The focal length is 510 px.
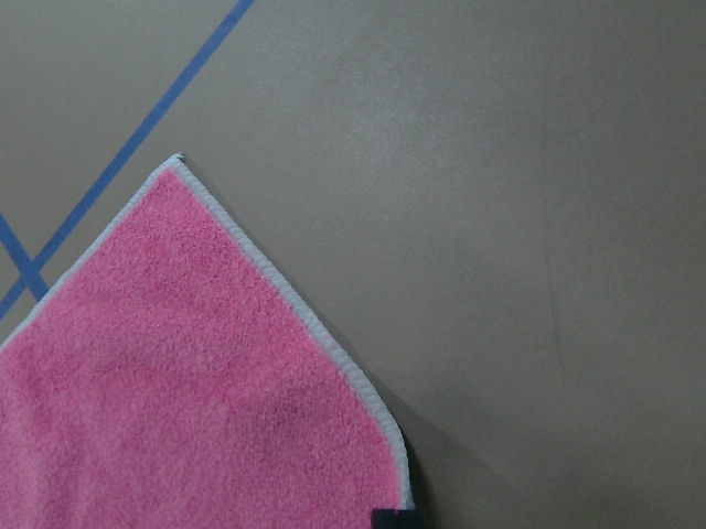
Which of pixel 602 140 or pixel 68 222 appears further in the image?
pixel 68 222

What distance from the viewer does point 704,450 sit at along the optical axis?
152 mm

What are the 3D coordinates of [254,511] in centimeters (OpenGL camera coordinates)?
(-3.8, -9.6, -19.5)

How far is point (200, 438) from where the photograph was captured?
21.3 cm

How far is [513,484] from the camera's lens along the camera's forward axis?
0.17m

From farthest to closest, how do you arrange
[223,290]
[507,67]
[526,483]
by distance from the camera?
[223,290]
[507,67]
[526,483]

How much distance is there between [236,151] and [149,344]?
0.10 m

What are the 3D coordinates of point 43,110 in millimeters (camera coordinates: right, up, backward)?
(-202, 99, -330)

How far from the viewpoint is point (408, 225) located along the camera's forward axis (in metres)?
0.21

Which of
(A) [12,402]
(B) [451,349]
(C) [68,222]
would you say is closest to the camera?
(B) [451,349]

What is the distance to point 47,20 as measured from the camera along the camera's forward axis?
358 millimetres

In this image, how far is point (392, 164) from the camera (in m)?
0.22

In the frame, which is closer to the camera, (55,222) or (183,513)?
(183,513)

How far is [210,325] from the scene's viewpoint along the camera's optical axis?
0.23 meters

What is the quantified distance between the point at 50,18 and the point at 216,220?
0.24 m

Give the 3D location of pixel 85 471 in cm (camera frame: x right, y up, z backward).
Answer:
(-12.3, -9.6, -23.2)

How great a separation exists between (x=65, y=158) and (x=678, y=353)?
0.33m

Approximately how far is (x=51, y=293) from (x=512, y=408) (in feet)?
0.80

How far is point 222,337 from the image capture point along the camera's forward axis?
0.731ft

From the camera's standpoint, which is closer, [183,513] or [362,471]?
[362,471]

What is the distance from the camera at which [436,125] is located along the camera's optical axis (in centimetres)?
21.6

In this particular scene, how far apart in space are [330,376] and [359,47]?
6.06 inches

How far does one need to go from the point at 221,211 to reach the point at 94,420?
11.5 centimetres
